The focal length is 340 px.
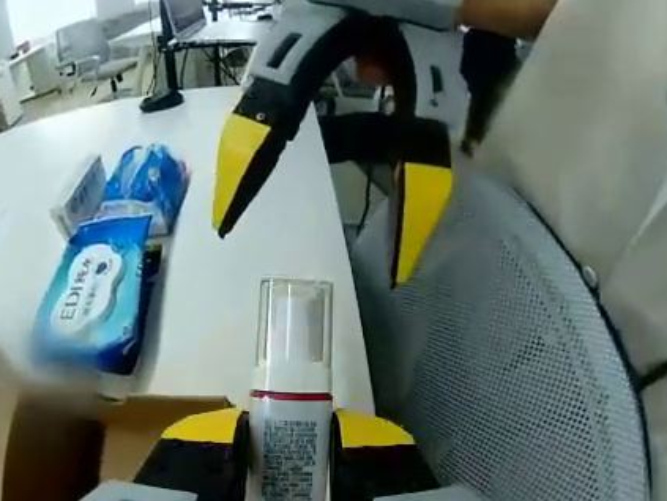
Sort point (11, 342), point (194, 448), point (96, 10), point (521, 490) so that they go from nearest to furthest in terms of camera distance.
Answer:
1. point (194, 448)
2. point (521, 490)
3. point (11, 342)
4. point (96, 10)

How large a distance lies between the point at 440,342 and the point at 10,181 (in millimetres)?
766

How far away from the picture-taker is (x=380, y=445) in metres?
0.082

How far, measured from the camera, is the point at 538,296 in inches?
8.19

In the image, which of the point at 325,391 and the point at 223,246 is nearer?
the point at 325,391

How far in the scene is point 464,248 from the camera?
0.884 ft

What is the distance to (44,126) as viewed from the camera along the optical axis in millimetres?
564

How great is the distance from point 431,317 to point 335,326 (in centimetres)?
9.0

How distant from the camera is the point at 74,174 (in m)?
0.331

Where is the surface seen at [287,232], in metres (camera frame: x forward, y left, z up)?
(0.379, 0.052, 0.021)

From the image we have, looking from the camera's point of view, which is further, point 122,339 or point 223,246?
point 223,246

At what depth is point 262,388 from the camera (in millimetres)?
98

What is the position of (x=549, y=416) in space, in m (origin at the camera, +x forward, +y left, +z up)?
(0.170, -0.152, -0.109)

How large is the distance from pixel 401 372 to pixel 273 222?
0.221 meters

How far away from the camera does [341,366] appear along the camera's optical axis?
27.7 centimetres

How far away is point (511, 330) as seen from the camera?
0.734ft

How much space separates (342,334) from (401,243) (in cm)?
19.5

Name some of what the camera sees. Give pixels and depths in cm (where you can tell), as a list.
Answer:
- small white carton (78, 192): 31.4 cm
- small foam pump bottle (287, 454): 9.0 cm
- grey mesh chair (511, 367)
- white table (275, 186)
